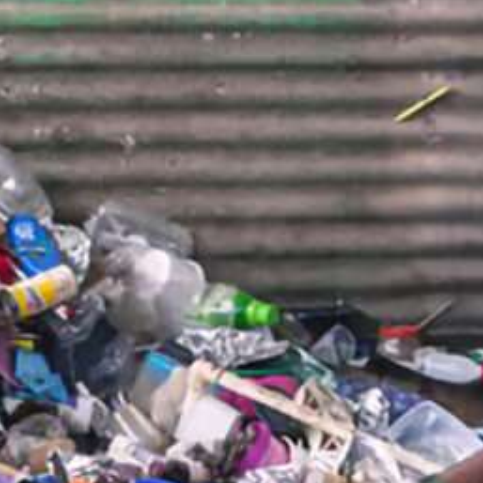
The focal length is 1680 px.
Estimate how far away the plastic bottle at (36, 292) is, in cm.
420.1
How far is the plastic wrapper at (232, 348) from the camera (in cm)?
437.5
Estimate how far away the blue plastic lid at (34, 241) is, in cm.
436.3
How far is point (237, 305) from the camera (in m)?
4.551
